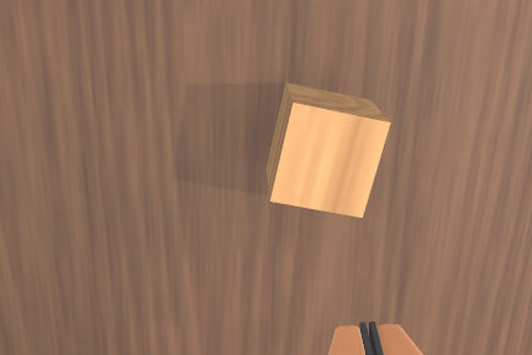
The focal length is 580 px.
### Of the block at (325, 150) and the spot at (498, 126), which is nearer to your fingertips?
the block at (325, 150)

